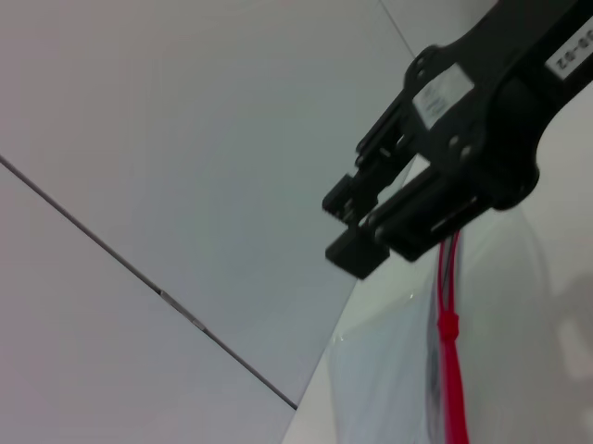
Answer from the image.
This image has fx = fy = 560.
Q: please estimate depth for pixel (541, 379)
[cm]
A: 35.2 cm
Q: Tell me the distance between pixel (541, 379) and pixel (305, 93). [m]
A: 0.306 m
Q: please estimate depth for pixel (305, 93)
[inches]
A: 20.3 in
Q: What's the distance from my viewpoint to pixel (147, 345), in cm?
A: 39.2 cm
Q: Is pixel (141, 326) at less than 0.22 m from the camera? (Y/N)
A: N
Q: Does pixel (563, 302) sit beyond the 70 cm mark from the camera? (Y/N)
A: N
